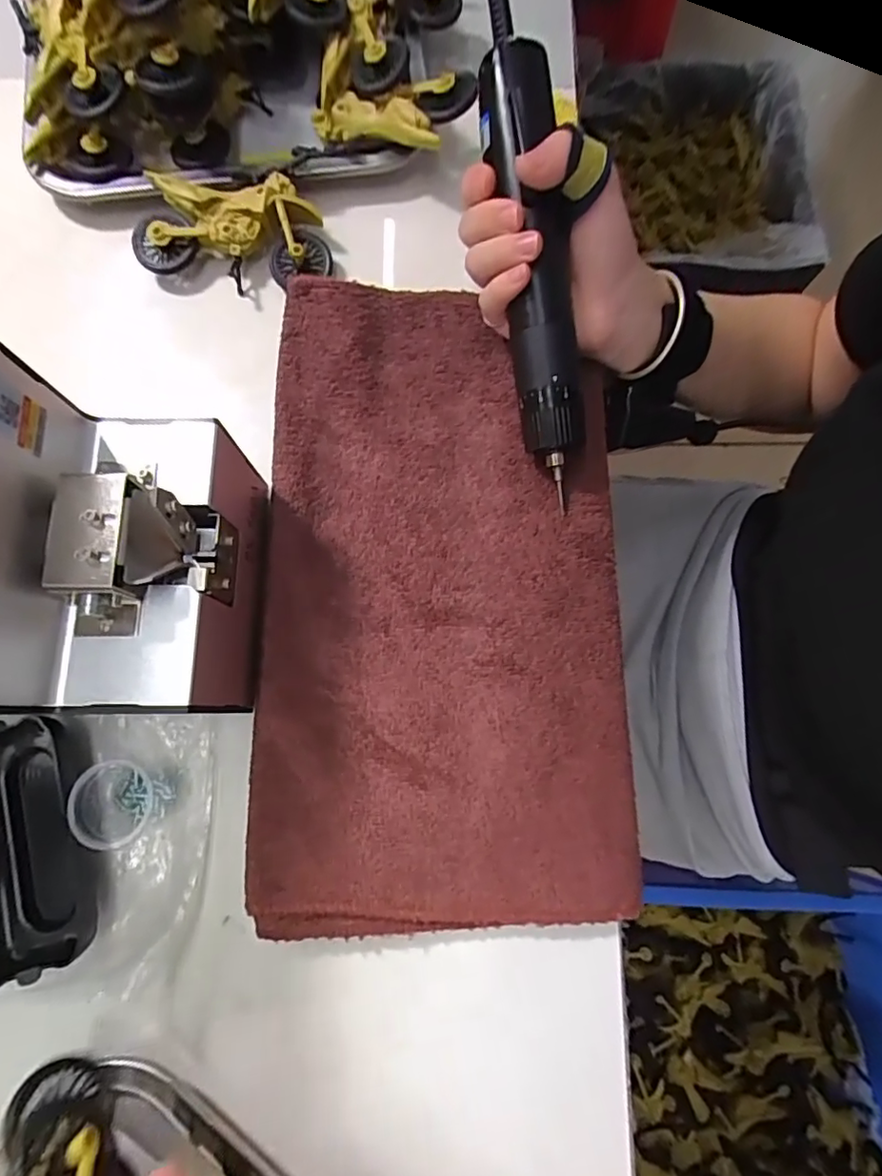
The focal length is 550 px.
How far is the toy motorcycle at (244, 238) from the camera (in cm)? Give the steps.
Edge pixels: (142, 252), (329, 250)
Real span parallel to the image plane ≈ 11.7 cm
Apparent span = √((329 - 142)² + (252 - 250)²) = 187 px
Distance from the camera = focal length × real span / apparent span = 550 × 11.7 / 187 = 34.4 cm
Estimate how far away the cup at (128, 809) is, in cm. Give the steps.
Edge pixels: (66, 803), (178, 802)
Real span parallel to the image plane ≈ 5.3 cm
Apparent span = √((178 - 66)² + (803 - 802)²) = 112 px
Distance from the camera = focal length × real span / apparent span = 550 × 5.3 / 112 = 26.0 cm
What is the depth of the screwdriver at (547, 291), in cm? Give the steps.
Edge pixels: (504, 43), (562, 509)
Real span parallel to the image plane ≈ 24.3 cm
Apparent span = √((562 - 504)² + (509 - 43)²) = 470 px
Distance from the camera = focal length × real span / apparent span = 550 × 24.3 / 470 = 28.4 cm
